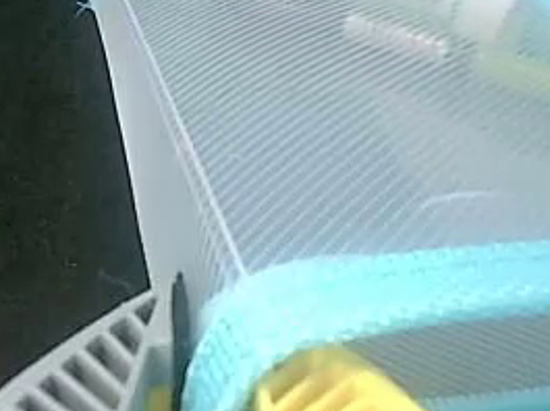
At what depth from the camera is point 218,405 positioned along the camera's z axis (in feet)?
0.38

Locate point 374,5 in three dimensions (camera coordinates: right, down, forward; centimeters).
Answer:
(2.7, -5.5, 25.6)

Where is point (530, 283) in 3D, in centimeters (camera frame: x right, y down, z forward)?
(3.4, 1.0, 12.4)

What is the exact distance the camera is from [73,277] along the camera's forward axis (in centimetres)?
29.1

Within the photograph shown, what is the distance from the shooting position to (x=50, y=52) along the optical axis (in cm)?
33.1

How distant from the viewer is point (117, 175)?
12.10 inches

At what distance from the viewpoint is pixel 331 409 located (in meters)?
0.11

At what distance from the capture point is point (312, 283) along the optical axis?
0.12 m

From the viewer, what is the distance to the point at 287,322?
0.11 meters

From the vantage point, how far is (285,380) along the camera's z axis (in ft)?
0.37

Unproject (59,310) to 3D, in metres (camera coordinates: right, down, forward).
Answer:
(-0.065, 0.031, 0.285)

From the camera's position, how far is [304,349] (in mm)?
114
